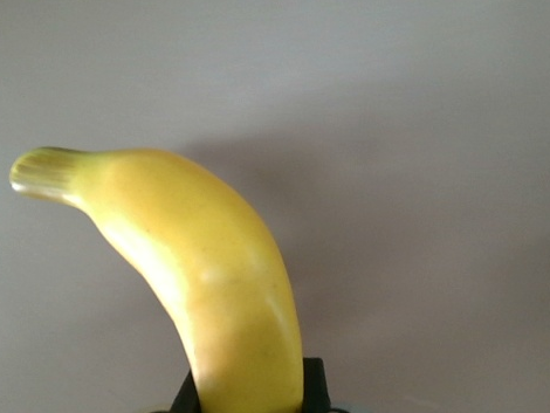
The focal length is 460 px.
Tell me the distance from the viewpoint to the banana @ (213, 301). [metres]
about 0.132 metres

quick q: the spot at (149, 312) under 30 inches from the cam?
yes

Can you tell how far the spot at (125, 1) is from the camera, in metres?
about 0.267 metres

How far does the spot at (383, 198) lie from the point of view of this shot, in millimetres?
about 289 millimetres

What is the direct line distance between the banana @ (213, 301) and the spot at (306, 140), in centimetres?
about 16.9 centimetres

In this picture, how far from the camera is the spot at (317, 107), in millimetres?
about 277 millimetres

